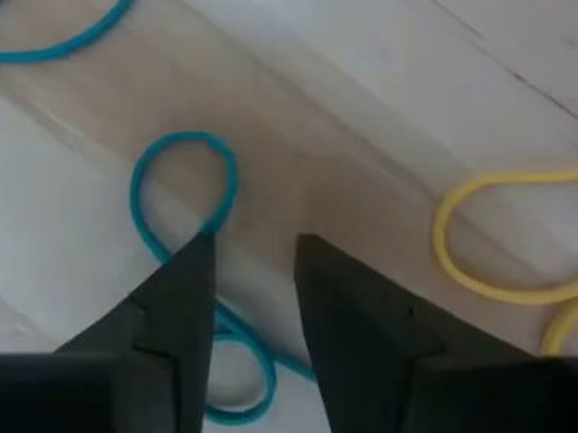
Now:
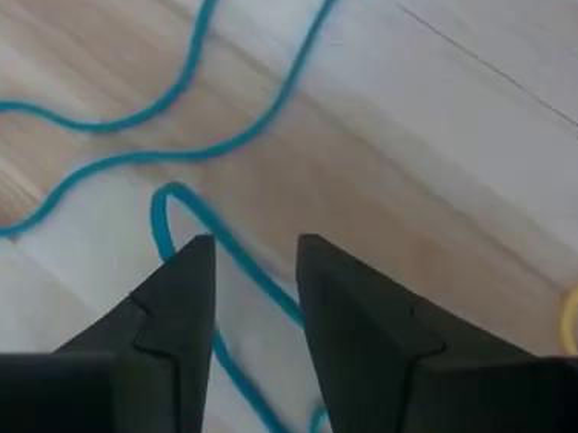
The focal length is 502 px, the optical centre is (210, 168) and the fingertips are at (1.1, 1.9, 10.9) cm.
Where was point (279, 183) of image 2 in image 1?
[134, 87]
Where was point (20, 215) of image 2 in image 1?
out of view
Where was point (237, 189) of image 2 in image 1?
[87, 95]
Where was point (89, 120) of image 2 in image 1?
out of view
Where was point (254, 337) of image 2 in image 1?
[105, 263]
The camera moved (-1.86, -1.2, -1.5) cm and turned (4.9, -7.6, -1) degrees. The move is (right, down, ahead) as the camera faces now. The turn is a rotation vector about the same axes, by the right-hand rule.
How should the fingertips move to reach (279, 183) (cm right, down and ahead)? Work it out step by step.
Same point in image 1: (134, 87)
Lens distortion: small
Without the rotation = (134, 87) rotated by (-4.9, 7.6, 1) degrees = (203, 131)
Parallax in x = 203 - 279 = -76 px
Pixels from centre = 203 - 210 = -7 px
Depth = (focal length × move right - pixels from centre × move ahead) / parallax = (502 × (-1.86) - (-7) × (-1.5)) / (-76) = (-933.72 - 10.5) / (-76) = -944.22 / (-76) = 12.4 cm
Right of the camera = (x - centre x) × depth / focal length = (279 - 210) × 12.4 / 502 = 1.7 cm
Down from the camera = (y - centre y) × depth / focal length = (183 - 168) × 12.4 / 502 = 0.4 cm
Offset = (right, down, depth) - fingertips = (1.7, 0.4, 12.4) - (1.1, 1.9, 10.9) = (0.6, -1.5, 1.5) cm
Between the fingers? no
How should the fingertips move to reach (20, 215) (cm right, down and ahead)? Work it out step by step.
Same point in image 1: out of view, so can't triangulate
Depth by eye ≈ 14.0 cm
Right of the camera = (x - centre x) × depth / focal length = (20 - 210) × 14.0 / 502 = -5.3 cm
Down from the camera = (y - centre y) × depth / focal length = (215 - 168) × 14.0 / 502 = 1.3 cm
Offset = (right, down, depth) - fingertips = (-5.3, 1.3, 14.0) - (1.1, 1.9, 10.9) = (-6.4, -0.6, 3.1) cm
Between the fingers? no
